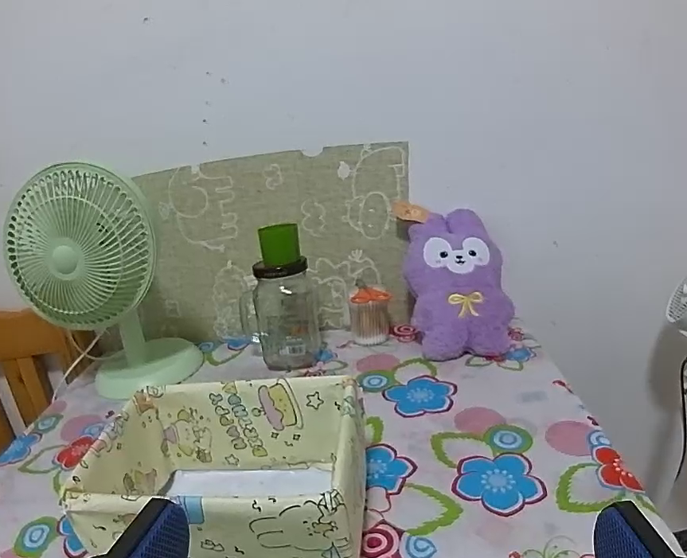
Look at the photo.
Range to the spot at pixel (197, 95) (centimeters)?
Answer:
about 69.8 cm
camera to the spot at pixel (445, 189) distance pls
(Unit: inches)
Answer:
about 28.5 in
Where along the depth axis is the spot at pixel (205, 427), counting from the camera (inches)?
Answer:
about 16.0 in
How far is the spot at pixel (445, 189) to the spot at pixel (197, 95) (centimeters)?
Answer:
about 40.5 cm
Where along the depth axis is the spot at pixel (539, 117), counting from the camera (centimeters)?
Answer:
about 68.7 cm
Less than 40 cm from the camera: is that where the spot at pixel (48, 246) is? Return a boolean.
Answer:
false
